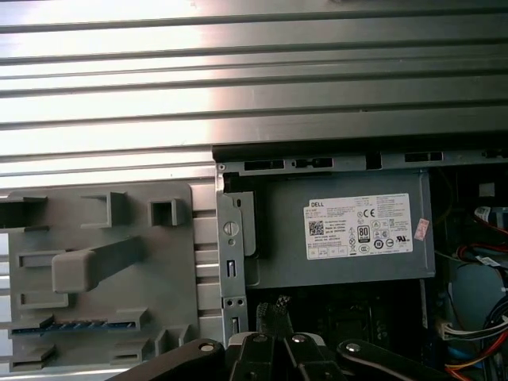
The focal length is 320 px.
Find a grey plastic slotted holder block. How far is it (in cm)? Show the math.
Location: (141, 298)
Opposite edges: (96, 186), (106, 362)
Size in the image = sqrt((106 - 96)^2 + (362 - 186)^2) = 176 px
Physical size: about 20.9 cm
Distance = focal length * physical size / size in the image = 320 * 20.9 / 176 = 38.0 cm
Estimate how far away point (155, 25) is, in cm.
38.9
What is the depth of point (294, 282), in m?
0.22
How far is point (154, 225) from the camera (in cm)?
34.2
